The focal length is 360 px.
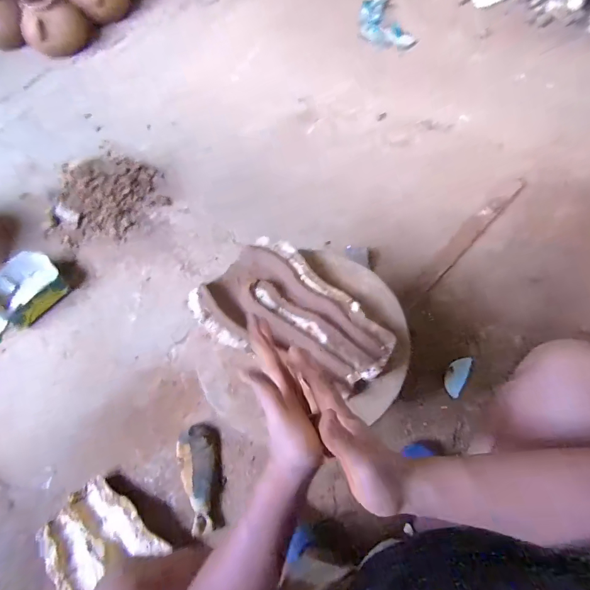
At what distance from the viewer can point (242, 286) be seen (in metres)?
0.68

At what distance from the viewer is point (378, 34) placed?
1.69 meters

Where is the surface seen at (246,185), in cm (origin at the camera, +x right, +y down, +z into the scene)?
(-21.5, -48.6, 163.9)

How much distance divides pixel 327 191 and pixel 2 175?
135.4 centimetres

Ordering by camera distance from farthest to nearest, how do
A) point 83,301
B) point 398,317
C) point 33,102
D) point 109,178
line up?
1. point 33,102
2. point 109,178
3. point 83,301
4. point 398,317

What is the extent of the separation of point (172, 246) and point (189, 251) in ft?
0.20

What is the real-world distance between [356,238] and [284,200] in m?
0.38

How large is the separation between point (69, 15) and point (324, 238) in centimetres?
154.1

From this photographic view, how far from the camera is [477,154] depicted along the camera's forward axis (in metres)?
1.40

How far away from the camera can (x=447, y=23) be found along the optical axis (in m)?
1.84

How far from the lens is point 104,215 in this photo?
1.20 metres

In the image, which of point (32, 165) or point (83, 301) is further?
point (32, 165)

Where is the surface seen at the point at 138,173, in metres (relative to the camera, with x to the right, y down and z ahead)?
(-0.551, -0.425, 1.282)

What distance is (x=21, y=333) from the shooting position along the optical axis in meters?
1.01

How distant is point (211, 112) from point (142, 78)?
0.43 m

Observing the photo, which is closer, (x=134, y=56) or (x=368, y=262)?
(x=368, y=262)

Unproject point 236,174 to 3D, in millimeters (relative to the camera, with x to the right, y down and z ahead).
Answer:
(-259, -529, 1618)

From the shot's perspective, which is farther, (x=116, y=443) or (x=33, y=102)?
(x=33, y=102)

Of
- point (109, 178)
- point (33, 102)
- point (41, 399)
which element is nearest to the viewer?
point (41, 399)

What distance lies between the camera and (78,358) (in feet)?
3.28

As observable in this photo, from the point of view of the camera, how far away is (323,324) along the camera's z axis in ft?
2.07

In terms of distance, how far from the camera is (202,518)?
72.9 cm

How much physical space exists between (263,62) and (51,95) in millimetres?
893
